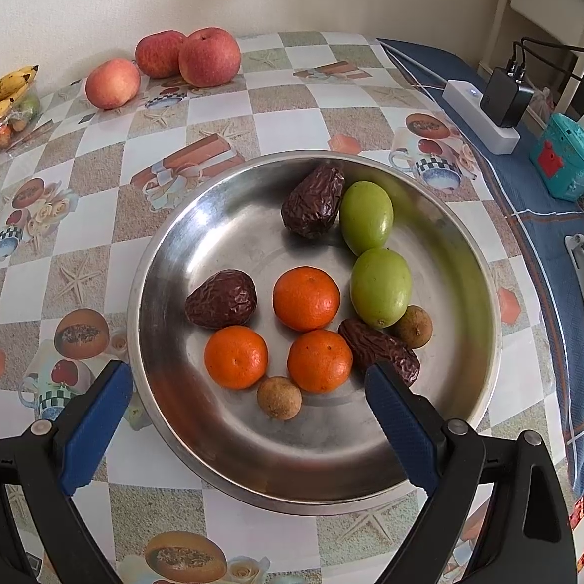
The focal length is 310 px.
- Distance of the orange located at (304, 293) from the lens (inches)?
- 6.6 inches.
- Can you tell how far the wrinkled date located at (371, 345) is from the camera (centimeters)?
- 15.8 centimeters.
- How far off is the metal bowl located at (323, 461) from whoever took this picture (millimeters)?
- 151 millimeters.
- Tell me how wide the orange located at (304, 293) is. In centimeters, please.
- 3.9 centimeters.
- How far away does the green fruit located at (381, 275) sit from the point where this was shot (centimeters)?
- 16.1 centimeters.
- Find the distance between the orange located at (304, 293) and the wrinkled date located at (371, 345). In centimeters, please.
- 4.8 centimeters.
